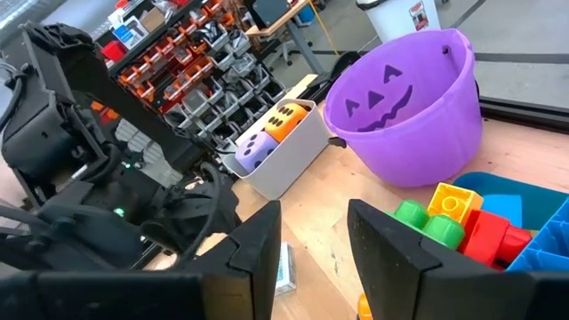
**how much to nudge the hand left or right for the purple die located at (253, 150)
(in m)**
left by 0.071 m

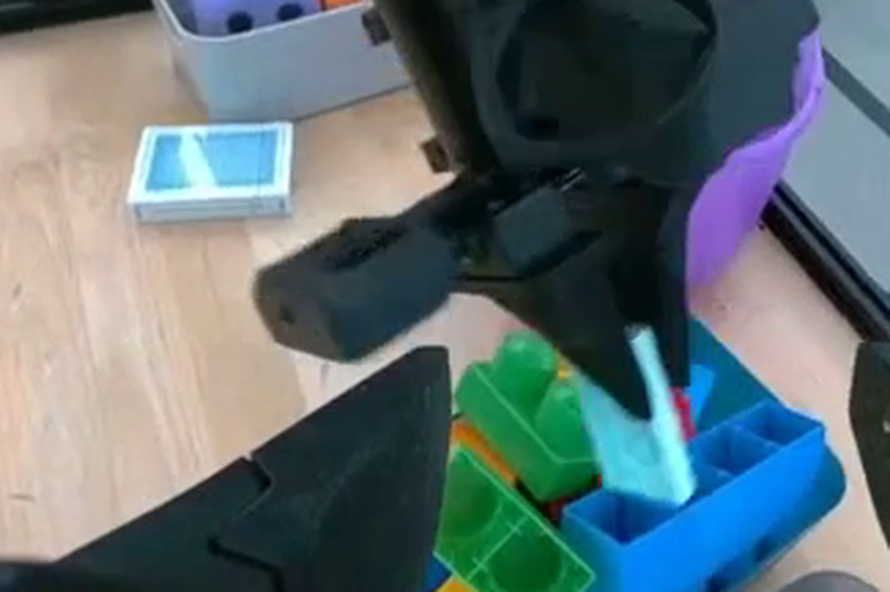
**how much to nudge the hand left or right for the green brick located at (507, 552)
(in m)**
left by 0.029 m

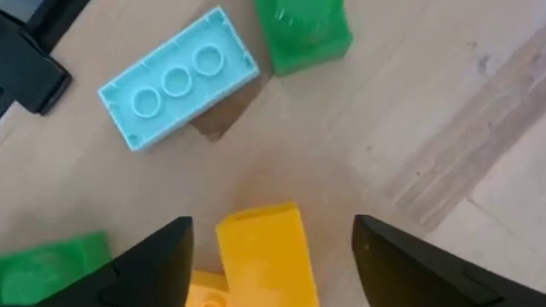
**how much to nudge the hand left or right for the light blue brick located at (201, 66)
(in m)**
left by 0.026 m

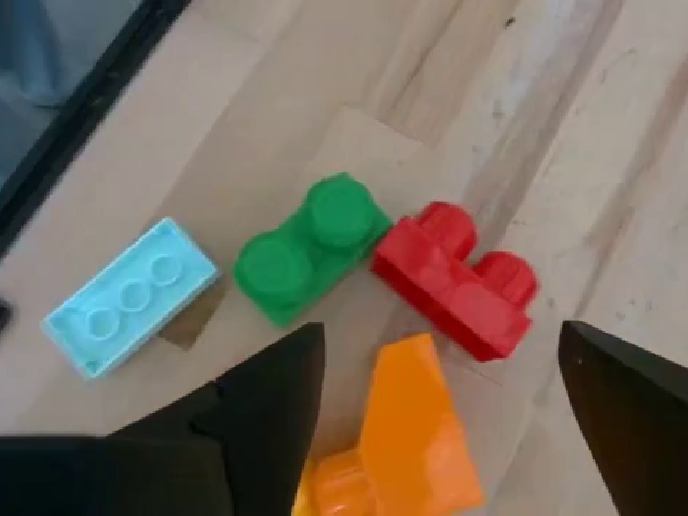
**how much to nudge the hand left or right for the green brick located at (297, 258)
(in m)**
left by 0.046 m

